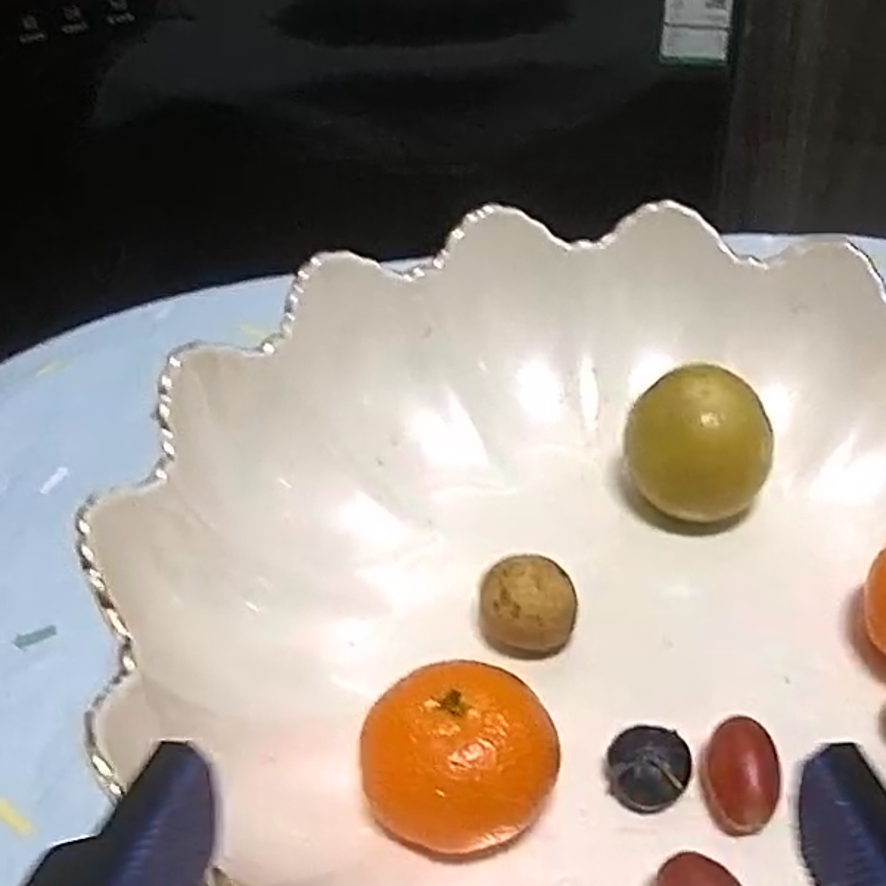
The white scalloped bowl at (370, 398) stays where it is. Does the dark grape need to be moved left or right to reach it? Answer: Left.
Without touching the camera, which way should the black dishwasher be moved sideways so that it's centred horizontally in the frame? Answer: Right.
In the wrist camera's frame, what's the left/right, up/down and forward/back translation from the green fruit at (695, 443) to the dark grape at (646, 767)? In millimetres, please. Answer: Left by 21 millimetres / down by 81 millimetres / back by 49 millimetres.
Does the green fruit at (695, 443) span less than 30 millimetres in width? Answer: No.
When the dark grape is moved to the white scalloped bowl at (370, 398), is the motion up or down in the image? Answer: Up.
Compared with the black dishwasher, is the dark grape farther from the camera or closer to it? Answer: Closer.
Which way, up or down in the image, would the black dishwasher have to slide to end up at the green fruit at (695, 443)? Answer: Down.
